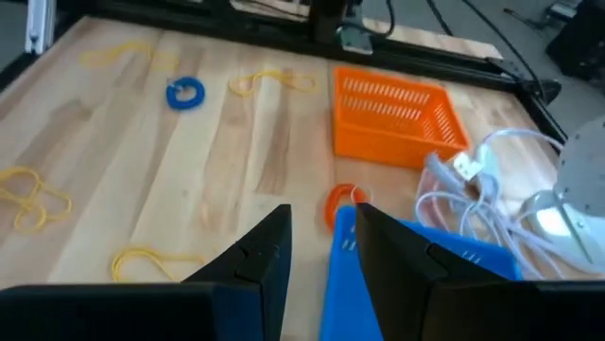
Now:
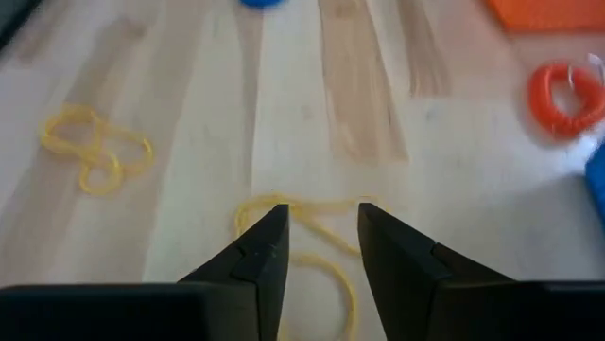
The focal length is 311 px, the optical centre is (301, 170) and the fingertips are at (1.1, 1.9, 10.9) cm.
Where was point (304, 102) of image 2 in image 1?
[185, 186]
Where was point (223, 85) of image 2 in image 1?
[134, 166]
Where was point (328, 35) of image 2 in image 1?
[218, 138]
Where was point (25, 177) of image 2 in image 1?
out of view
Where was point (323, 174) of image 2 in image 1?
[180, 236]
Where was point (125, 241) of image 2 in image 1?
[36, 267]
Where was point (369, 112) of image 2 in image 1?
[224, 198]
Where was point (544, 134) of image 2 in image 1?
[325, 230]
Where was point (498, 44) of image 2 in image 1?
[327, 164]
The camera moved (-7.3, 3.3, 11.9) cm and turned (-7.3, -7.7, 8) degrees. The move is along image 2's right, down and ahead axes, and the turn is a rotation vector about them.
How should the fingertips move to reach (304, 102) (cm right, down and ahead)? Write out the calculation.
In image 1: (185, 186)
Lens distortion: small
With the camera's turn undone = (185, 186) rotated by (7.3, 7.7, -8) degrees = (231, 159)
Disparity in x = 231 - 304 = -73 px
Pixels from centre = 231 - 301 = -70 px
Depth = (focal length × move right - pixels from centre × move ahead) / disparity = (311 × (-7.3) - (-70) × 11.9) / (-73) = (-2270.3 - (-833)) / (-73) = -1437.3 / (-73) = 19.7 cm
Right of the camera = (x - centre x) × depth / focal length = (304 - 301) × 19.7 / 311 = 0.2 cm
Down from the camera = (y - centre y) × depth / focal length = (102 - 170) × 19.7 / 311 = -4.3 cm
From the fingertips = (right, down, depth) - fingertips = (0.2, -4.3, 19.7) - (1.1, 1.9, 10.9) = (-0.9, -6.2, 8.8) cm
Is that point where the fingertips would close? no
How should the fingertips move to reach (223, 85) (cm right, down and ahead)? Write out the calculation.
In image 1: (134, 166)
Lens distortion: small
With the camera's turn undone = (134, 166) rotated by (7.3, 7.7, -8) degrees = (182, 147)
Disparity in y = 147 - 85 = 62 px
Pixels from centre = 147 - 170 = -23 px
Depth = (focal length × move down - pixels from centre × move ahead) / disparity = (311 × 3.3 - (-23) × 11.9) / 62 = (1026.3 - (-273.7)) / 62 = 1300 / 62 = 21.0 cm
Right of the camera = (x - centre x) × depth / focal length = (223 - 301) × 21.0 / 311 = -5.3 cm
Down from the camera = (y - centre y) × depth / focal length = (85 - 170) × 21.0 / 311 = -5.7 cm
From the fingertips = (right, down, depth) - fingertips = (-5.3, -5.7, 21.0) - (1.1, 1.9, 10.9) = (-6.4, -7.6, 10.1) cm
Is that point where the fingertips would close? no
